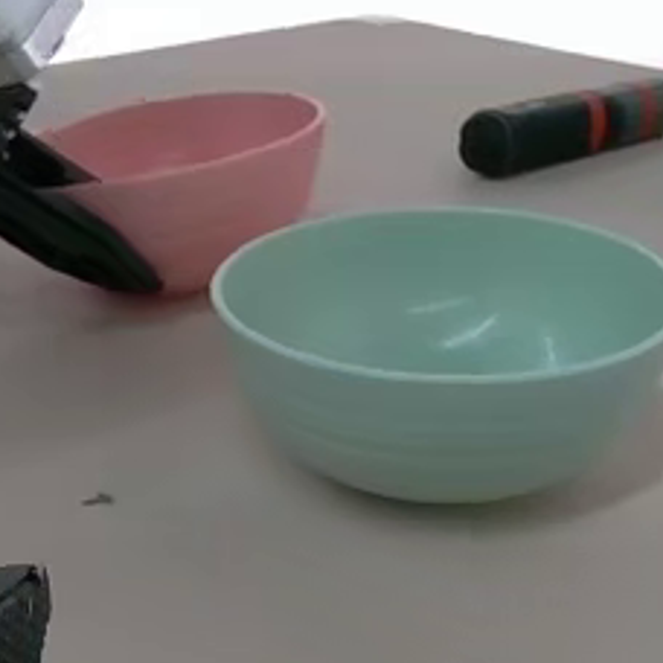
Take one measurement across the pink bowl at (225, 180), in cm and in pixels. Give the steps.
Actual span ≈ 9.0 cm
Opposite edges: (100, 216), (318, 154)
Span in the image = √((318 - 100)² + (216 - 154)²) = 227 px
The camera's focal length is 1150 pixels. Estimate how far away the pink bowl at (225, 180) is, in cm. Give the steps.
Depth = focal length × actual span / span in the image = 1150 × 9.0 / 227 = 45.6 cm
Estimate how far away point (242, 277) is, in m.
0.339
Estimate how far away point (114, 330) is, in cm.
43.0
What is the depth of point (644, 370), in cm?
28.2
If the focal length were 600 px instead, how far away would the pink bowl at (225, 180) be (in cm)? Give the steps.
Depth = focal length × actual span / span in the image = 600 × 9.0 / 227 = 23.8 cm
